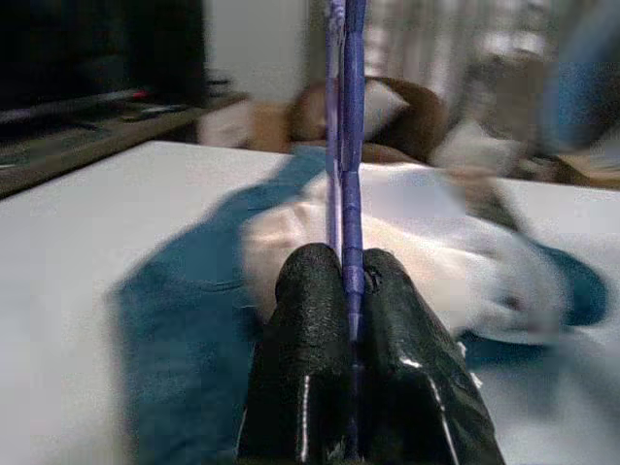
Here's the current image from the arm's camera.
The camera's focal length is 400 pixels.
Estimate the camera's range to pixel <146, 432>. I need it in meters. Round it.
0.19
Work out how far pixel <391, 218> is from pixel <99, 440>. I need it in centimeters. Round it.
19
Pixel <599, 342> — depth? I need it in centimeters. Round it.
27
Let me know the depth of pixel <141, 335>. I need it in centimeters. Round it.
24
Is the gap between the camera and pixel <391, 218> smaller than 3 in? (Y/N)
N
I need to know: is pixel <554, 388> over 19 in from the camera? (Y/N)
N
